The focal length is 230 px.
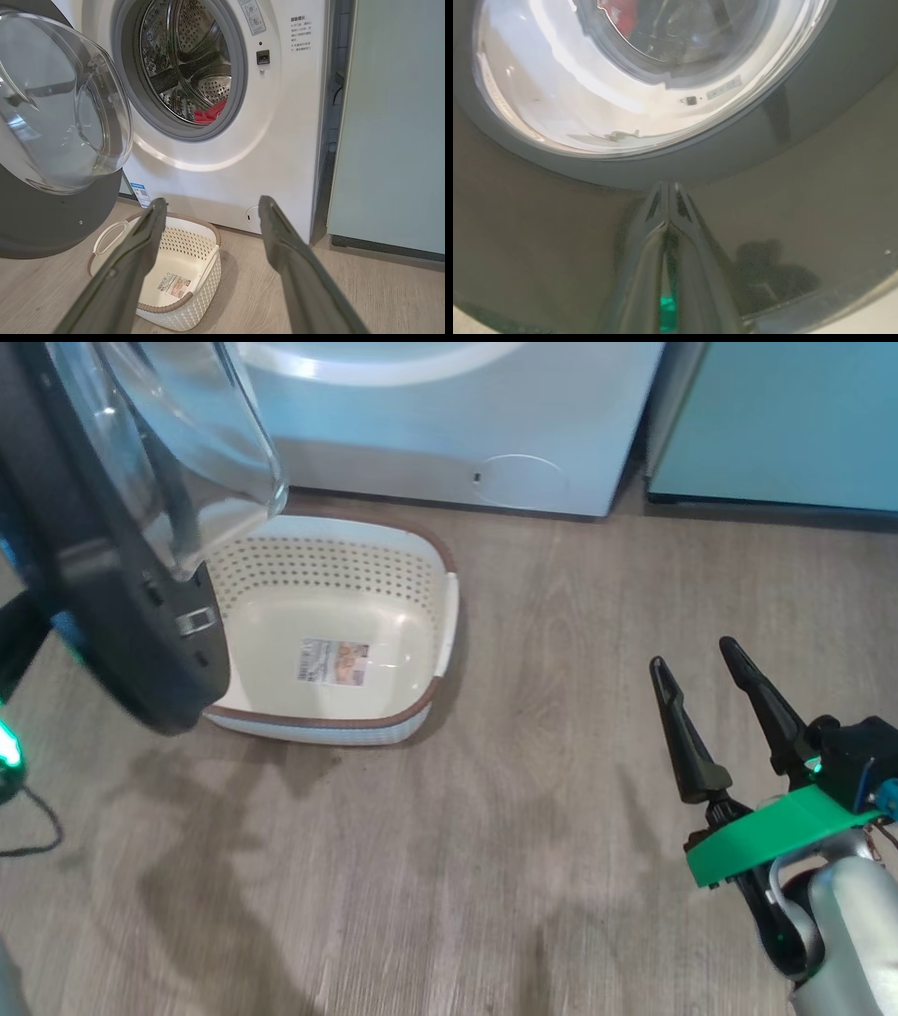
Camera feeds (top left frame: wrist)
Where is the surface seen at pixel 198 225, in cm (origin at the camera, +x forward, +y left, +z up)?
(55.8, 5.9, -14.6)

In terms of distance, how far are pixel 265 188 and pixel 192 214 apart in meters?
0.30

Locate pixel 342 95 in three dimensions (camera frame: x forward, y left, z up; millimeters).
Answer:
(384, -200, 119)

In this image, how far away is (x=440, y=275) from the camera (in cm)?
50.8

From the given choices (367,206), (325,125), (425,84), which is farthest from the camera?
(367,206)

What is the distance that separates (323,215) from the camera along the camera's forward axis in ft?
2.00

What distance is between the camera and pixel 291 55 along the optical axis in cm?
35.9

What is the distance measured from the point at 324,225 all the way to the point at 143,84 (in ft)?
2.06

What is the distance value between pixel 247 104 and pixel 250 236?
40.1 cm

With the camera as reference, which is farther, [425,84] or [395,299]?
[395,299]

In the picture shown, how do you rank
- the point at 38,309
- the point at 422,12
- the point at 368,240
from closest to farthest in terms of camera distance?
the point at 422,12 → the point at 368,240 → the point at 38,309

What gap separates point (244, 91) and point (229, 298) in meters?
0.47

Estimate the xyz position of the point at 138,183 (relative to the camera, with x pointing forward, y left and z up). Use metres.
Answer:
(0.755, 0.285, -0.056)

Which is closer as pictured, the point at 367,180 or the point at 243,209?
the point at 367,180

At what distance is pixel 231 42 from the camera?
396mm

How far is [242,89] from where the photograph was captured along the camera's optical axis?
44.5 centimetres

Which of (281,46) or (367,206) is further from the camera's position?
(367,206)

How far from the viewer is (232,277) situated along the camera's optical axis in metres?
0.57

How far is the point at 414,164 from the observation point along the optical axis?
0.39 m

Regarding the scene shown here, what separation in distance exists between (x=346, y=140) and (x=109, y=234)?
574mm

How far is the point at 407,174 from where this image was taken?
0.40 metres

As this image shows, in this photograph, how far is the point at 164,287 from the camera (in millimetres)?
567
